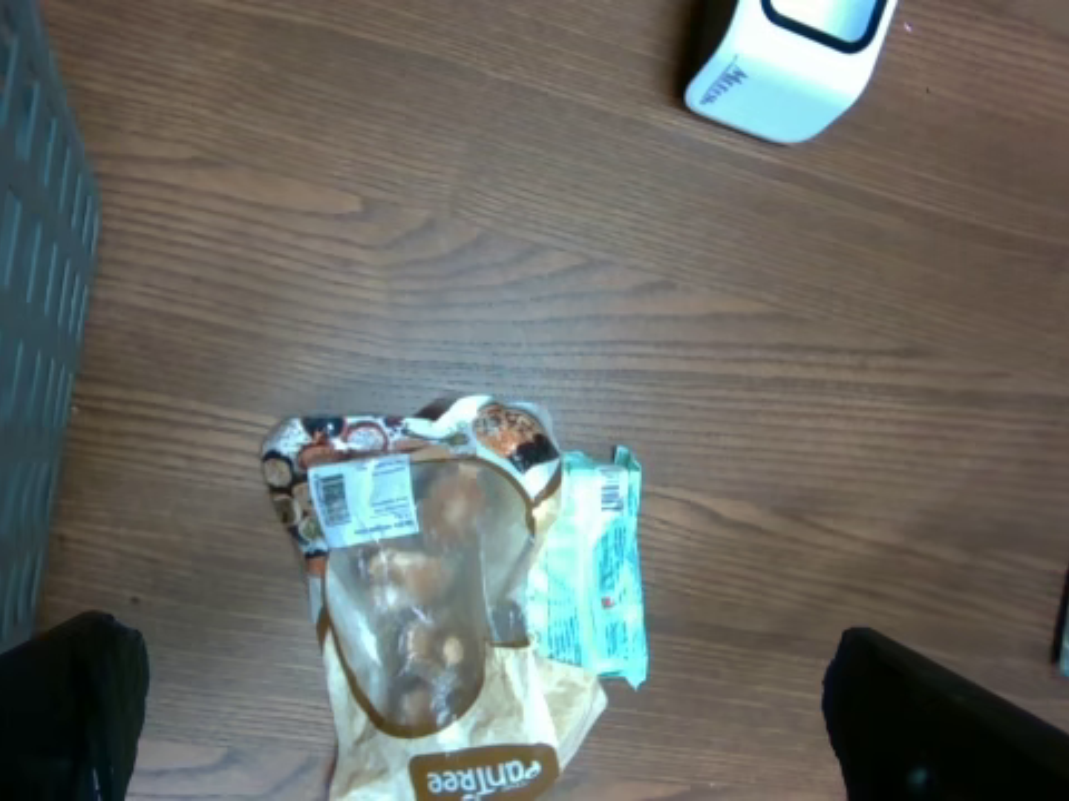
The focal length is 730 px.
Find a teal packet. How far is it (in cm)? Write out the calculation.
Location: (582, 588)
Endpoints: (580, 454), (588, 667)
Span in the image = √((588 − 580)² + (667 − 454)²) = 213 px
Real span ≈ 10.9 cm
Distance from the camera = focal length × real span / span in the image = 730 × 10.9 / 213 = 37.4 cm
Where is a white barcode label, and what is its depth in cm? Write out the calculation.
Location: (359, 490)
Endpoints: (315, 509), (412, 495)
Span in the image = √((412 − 315)² + (509 − 495)²) = 98 px
Real span ≈ 4.7 cm
Distance from the camera = focal length × real span / span in the image = 730 × 4.7 / 98 = 35.0 cm
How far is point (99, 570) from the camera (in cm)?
33.8
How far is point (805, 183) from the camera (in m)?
0.454
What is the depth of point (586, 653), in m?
0.366
